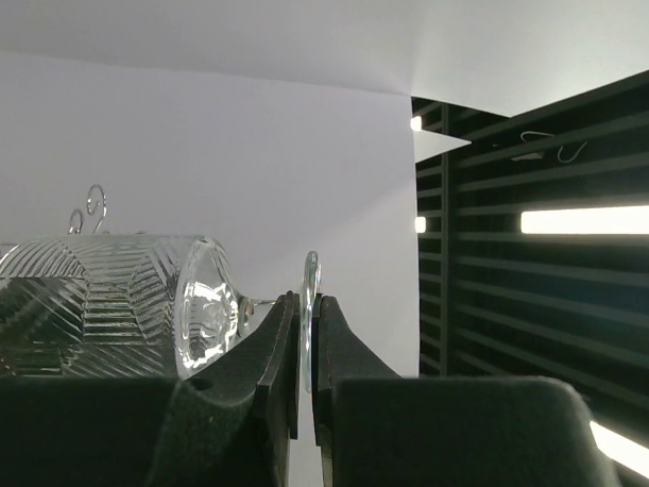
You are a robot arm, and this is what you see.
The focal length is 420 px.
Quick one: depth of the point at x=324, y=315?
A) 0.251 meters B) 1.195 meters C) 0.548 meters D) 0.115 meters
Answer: D
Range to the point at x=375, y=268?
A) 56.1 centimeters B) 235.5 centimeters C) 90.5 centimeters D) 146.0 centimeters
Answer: C
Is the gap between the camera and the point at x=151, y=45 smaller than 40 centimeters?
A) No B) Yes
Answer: A
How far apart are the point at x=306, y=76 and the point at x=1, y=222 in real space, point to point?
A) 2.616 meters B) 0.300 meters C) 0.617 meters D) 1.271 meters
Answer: C
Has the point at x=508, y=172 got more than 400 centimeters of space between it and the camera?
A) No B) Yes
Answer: A
